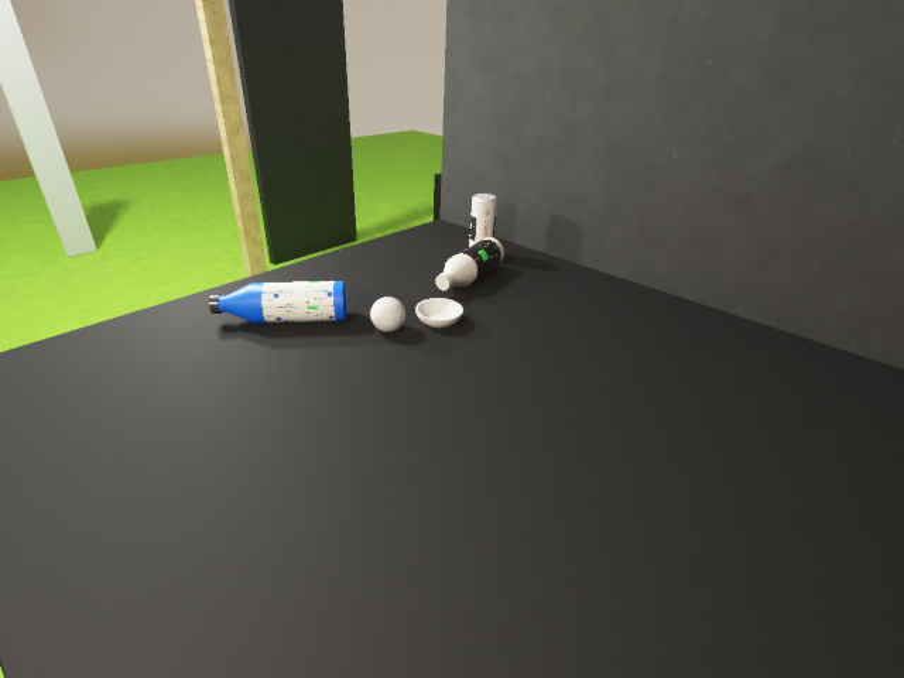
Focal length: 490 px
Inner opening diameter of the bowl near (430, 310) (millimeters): 74
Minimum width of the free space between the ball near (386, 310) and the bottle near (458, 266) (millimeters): 123
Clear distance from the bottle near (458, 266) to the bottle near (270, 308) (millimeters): 169
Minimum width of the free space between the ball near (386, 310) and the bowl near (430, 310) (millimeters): 22
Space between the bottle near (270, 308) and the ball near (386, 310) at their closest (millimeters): 44
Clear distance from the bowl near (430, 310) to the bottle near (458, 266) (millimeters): 44
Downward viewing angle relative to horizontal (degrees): 31
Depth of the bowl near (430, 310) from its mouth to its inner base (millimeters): 20
